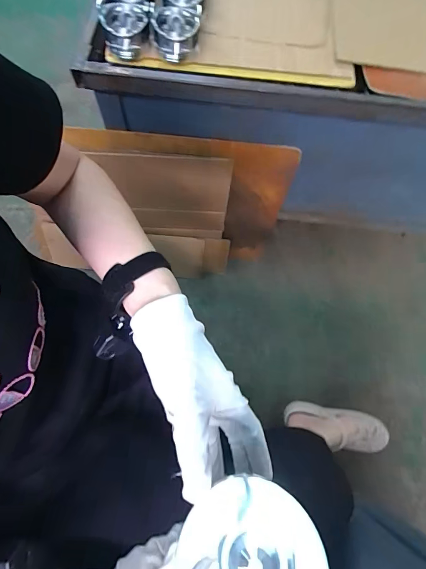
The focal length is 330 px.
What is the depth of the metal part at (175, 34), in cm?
62.9
